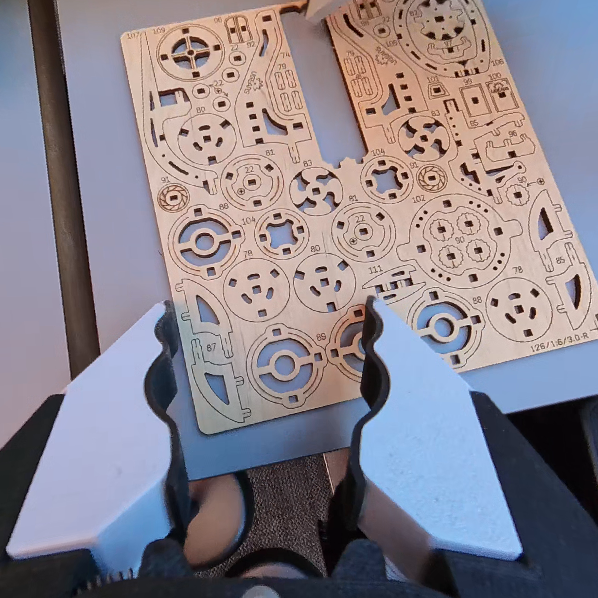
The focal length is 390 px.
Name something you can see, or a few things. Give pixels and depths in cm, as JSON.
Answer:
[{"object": "wooden sheet", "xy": [351, 203], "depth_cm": 17.0}]

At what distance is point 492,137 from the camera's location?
7.28 inches

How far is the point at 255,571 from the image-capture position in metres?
0.328

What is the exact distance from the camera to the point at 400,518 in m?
0.063

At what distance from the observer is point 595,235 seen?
0.177 m

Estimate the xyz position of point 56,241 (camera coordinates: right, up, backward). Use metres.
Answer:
(-0.106, 0.024, -0.165)

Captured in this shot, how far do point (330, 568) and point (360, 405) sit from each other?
16.9 cm

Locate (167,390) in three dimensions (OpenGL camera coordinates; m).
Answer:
(-0.036, -0.025, -0.102)

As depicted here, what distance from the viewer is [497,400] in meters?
0.152

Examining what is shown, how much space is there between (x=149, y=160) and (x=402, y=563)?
16.8 cm

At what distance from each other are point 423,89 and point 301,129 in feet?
0.192

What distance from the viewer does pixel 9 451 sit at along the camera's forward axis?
7.0 centimetres

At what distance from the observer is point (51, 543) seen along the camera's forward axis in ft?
0.181

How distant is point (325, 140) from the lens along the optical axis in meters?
0.179
